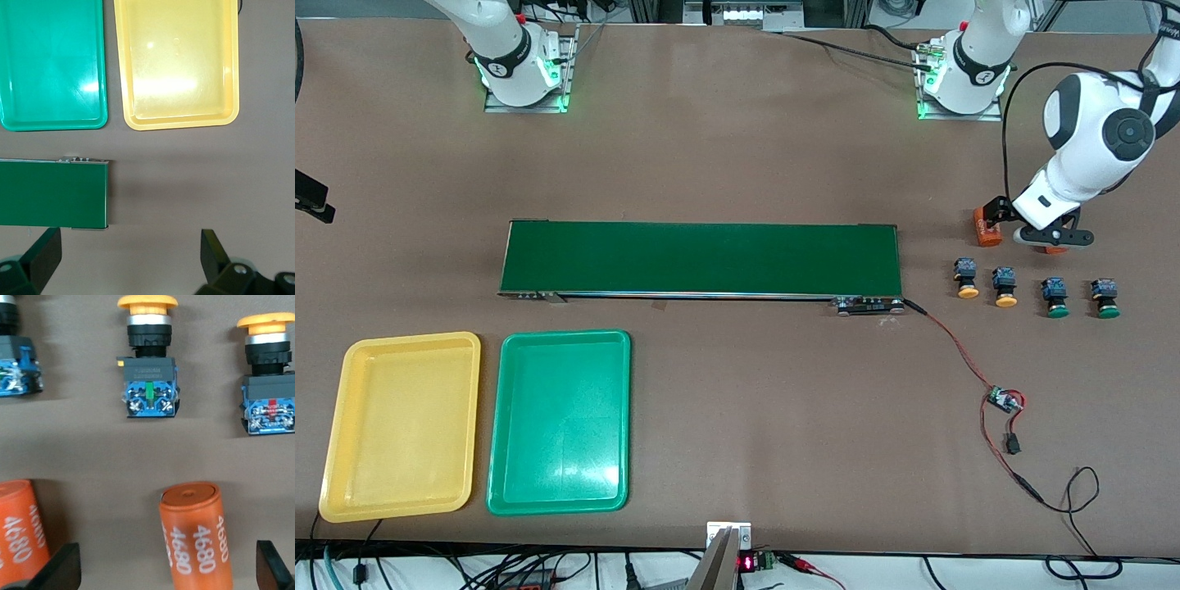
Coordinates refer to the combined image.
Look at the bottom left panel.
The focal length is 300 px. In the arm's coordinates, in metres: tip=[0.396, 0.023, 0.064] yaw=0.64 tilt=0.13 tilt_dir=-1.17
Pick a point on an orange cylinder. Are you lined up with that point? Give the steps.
Orange cylinder: at (197, 545)
Going straight down, the gripper lands at: (174, 518)
Offset right in the image: about 0.014 m
Offset up in the image: about -0.019 m
Image right, in the arm's axes = (cos(yaw), sin(yaw)) = (cos(0.64), sin(0.64)) = (0.802, 0.597)
Image up, in the arm's axes = (-sin(yaw), cos(yaw)) = (-0.597, 0.802)
Move = offset right * image right + offset up * image up = 0.014 * (0.802, 0.597) + (-0.019) * (-0.597, 0.802) = (0.023, -0.007) m
Target = tip + move = (0.396, 0.023) + (0.023, -0.007) = (0.419, 0.016) m
Length of the move = sqrt(0.023^2 + (-0.007)^2) = 0.024 m
Lined up (within 0.02 m)? 0.024 >= 0.02, so no
